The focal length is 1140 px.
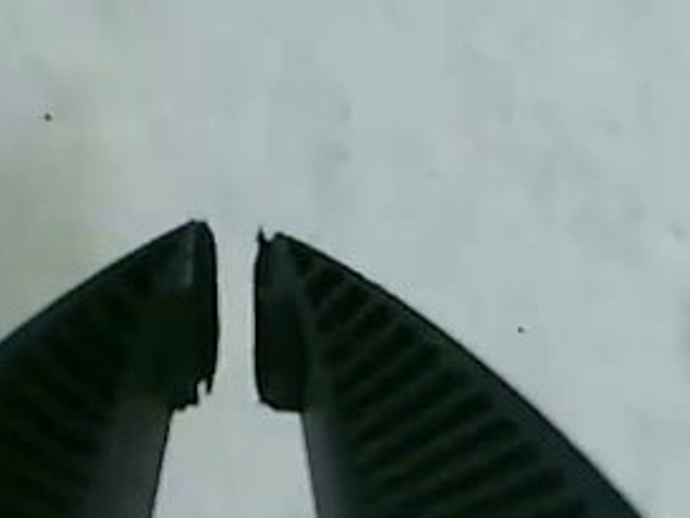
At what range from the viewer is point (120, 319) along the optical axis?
12.1 centimetres

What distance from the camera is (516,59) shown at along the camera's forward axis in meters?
0.191

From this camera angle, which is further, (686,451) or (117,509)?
(686,451)

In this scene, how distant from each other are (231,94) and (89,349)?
7.8 cm

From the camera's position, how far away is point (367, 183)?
0.605 feet

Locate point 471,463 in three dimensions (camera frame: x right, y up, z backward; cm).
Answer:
(1.1, -1.8, -10.2)

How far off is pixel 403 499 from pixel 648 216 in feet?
0.344

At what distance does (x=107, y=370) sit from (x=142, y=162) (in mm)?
73

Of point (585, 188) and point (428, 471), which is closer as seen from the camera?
point (428, 471)

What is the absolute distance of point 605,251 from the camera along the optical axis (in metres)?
0.188

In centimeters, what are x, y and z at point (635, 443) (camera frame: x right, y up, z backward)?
(4.5, -2.8, -18.4)

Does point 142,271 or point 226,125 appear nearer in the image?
point 142,271

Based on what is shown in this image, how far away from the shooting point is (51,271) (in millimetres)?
176

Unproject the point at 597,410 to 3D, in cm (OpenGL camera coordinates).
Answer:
(4.0, -2.3, -18.4)

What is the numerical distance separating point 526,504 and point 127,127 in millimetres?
106

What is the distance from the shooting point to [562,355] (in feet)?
0.605

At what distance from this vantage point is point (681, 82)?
19.4 cm

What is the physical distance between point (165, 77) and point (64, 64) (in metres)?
0.016

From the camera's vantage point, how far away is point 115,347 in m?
0.117

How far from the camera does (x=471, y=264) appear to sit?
18.5 centimetres

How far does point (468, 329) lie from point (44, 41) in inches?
3.25
